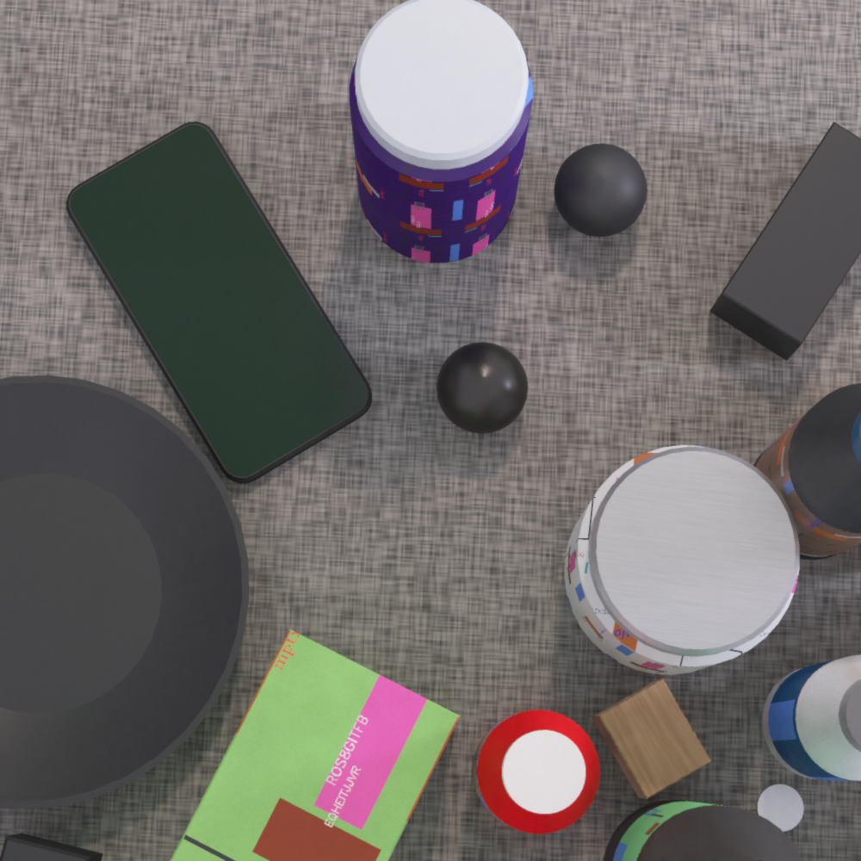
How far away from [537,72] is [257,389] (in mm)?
189

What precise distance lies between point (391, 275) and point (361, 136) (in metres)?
0.13

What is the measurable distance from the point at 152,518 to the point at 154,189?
0.471 ft

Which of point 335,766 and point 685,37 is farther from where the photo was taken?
point 685,37

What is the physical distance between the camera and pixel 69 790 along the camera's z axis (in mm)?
815

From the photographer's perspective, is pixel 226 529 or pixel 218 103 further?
pixel 218 103

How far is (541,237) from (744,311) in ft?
0.32

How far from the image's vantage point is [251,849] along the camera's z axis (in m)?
0.77

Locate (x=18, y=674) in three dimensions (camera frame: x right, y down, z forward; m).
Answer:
(-0.172, 0.102, 0.841)

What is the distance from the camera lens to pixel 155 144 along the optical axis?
0.88 metres

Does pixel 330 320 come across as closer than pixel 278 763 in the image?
No

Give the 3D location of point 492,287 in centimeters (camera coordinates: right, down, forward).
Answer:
(2.7, -6.2, 87.4)

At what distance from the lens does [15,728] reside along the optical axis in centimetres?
83.5

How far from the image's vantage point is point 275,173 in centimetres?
88.2

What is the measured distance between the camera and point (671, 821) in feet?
2.33

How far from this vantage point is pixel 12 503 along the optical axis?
0.85 meters

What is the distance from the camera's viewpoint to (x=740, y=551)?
75.8cm
